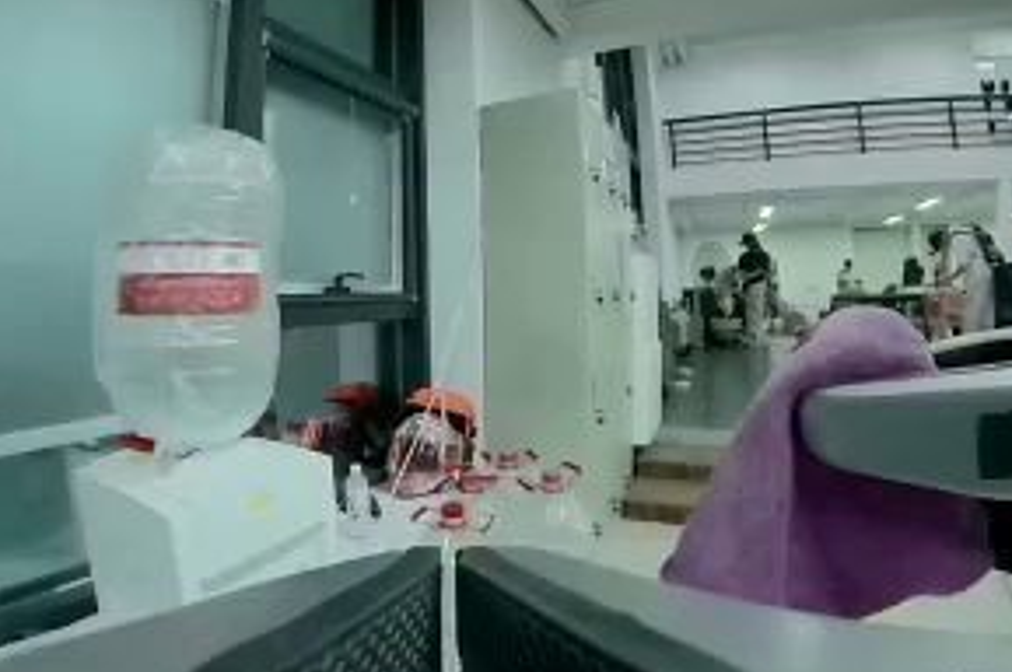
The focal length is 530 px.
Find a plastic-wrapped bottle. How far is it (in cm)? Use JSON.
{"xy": [190, 271], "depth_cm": 64.5}
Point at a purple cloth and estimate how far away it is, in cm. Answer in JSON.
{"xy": [789, 530], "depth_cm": 14.5}
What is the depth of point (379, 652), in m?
0.08
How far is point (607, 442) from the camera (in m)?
1.94
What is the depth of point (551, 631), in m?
0.08
